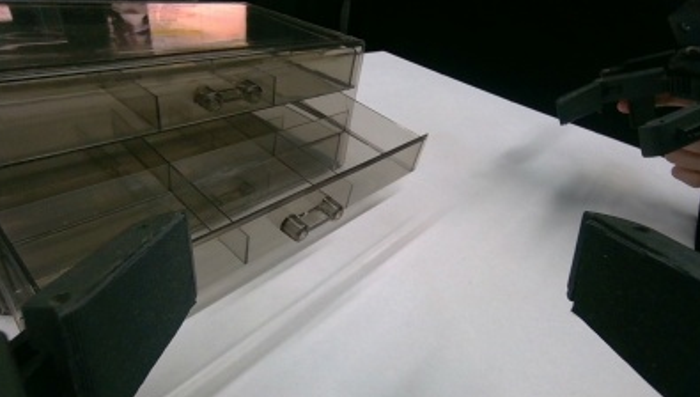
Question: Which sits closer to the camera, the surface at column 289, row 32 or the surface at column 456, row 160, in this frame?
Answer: surface at column 289, row 32

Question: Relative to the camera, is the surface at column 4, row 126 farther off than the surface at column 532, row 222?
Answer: no

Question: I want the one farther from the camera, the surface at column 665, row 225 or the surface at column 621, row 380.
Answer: surface at column 665, row 225

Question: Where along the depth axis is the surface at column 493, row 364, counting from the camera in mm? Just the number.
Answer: 201

